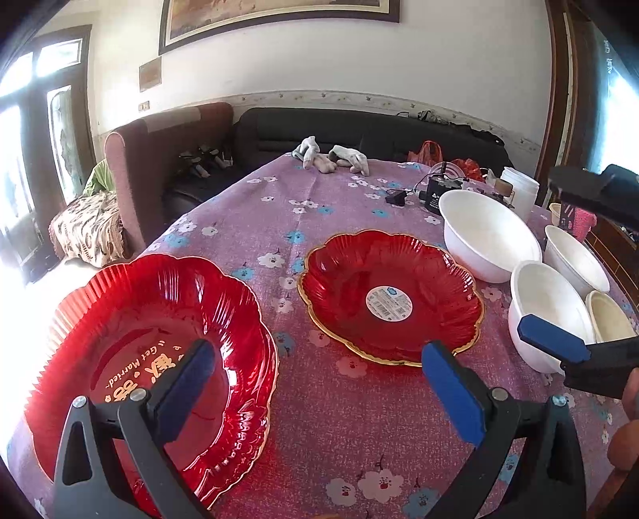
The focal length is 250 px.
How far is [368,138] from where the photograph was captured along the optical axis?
1247mm

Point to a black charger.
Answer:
(439, 194)

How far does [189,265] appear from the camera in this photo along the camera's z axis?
0.173m

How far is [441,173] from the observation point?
0.355m

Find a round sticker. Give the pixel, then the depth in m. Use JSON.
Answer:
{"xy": [389, 298], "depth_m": 0.219}

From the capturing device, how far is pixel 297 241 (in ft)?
0.915

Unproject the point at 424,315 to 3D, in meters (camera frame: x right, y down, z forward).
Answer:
(0.094, 0.042, 0.202)

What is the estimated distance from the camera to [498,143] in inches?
44.56

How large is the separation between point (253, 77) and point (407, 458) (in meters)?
1.975

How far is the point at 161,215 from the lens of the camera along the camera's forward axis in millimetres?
1111

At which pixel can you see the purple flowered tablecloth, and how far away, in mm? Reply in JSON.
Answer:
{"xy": [340, 419], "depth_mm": 133}

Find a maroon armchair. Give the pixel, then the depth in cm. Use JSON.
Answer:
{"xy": [167, 164], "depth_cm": 101.9}

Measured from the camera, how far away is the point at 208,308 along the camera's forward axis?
0.543ft

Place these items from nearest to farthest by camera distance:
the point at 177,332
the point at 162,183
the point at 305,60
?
the point at 177,332 < the point at 162,183 < the point at 305,60

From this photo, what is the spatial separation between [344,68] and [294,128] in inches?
22.02

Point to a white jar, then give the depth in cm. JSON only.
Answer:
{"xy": [519, 192], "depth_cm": 31.4}

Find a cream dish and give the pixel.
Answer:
(609, 315)

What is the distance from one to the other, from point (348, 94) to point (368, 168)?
1195 mm

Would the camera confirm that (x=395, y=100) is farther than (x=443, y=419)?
Yes

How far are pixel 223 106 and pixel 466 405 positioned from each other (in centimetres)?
191.7

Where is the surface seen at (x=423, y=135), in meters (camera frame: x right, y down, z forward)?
(0.609, -0.773, 1.181)

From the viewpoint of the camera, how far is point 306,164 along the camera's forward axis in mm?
477

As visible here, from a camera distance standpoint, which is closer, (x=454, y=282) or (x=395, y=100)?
(x=454, y=282)
